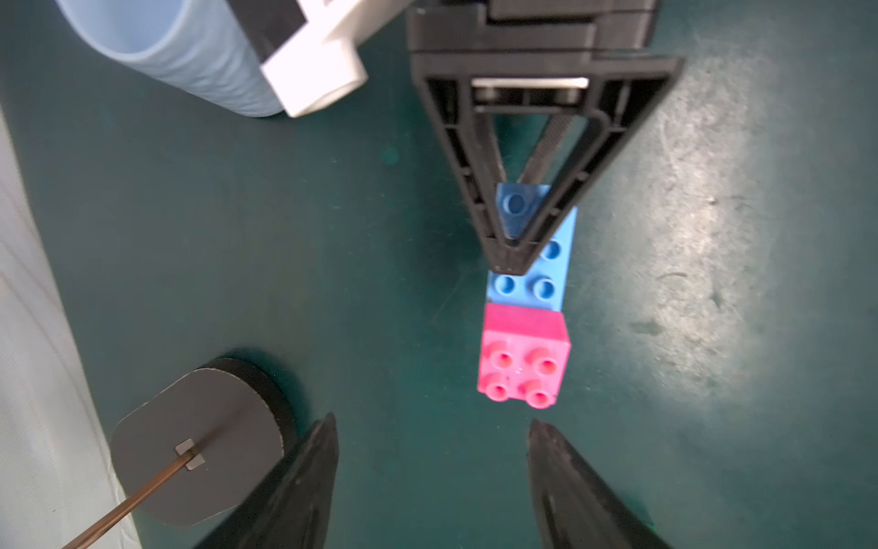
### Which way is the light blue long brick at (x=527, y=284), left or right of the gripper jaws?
right

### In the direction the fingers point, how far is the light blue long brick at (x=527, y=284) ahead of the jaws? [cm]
about 5.0 cm

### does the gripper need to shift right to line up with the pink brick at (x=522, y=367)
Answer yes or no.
yes

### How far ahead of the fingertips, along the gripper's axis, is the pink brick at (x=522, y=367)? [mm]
about 26 mm

